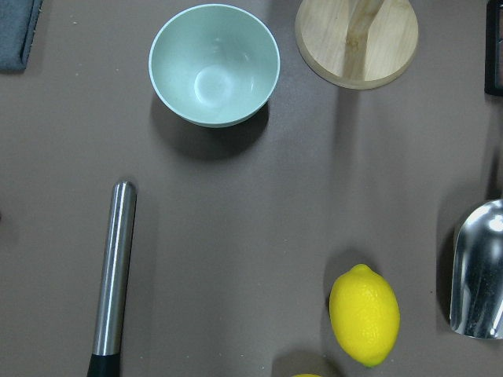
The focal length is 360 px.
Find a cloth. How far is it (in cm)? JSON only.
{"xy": [18, 13], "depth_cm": 42.4}
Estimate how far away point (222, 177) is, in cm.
40.7
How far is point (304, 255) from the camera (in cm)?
39.4
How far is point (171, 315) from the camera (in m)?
0.376
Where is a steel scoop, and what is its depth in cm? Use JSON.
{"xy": [477, 270], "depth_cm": 37.7}
